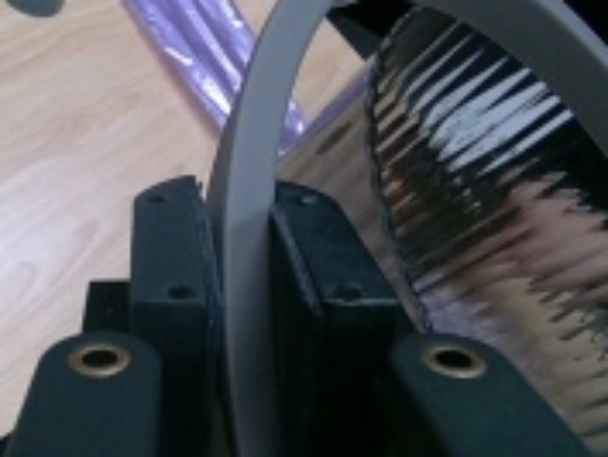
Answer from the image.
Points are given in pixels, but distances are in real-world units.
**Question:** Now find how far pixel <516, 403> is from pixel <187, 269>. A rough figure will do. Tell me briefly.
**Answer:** Just about 36 millimetres.

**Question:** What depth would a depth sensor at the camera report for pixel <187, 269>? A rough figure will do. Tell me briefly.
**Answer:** 84 millimetres from the camera.

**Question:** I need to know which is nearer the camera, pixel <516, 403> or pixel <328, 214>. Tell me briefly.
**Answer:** The nearer one is pixel <516, 403>.

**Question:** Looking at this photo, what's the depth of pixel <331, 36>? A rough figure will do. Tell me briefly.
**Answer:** 662 millimetres, roughly.

